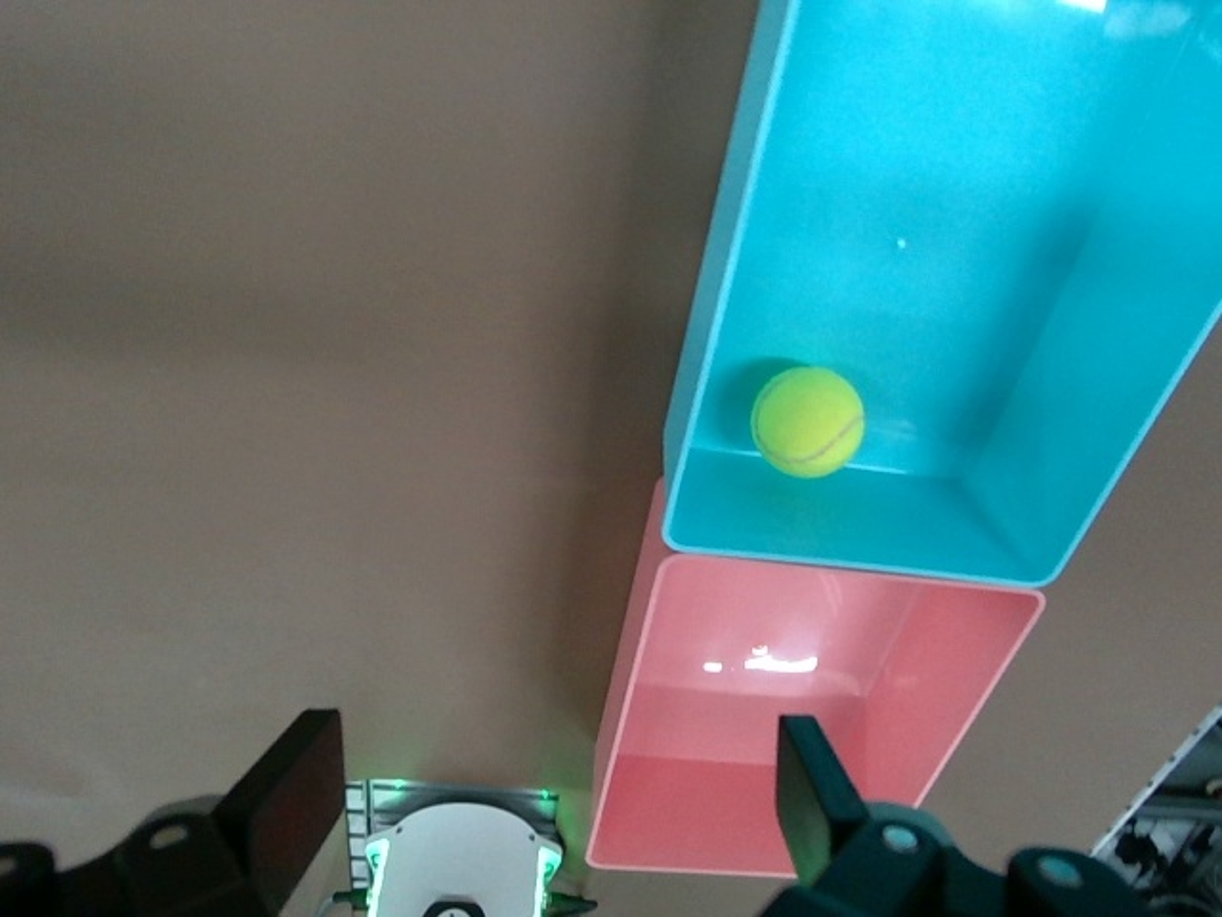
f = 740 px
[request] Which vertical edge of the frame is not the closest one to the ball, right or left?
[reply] left
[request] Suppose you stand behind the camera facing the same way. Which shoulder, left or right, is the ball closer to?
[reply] right
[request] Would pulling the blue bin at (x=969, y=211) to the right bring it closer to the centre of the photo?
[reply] no
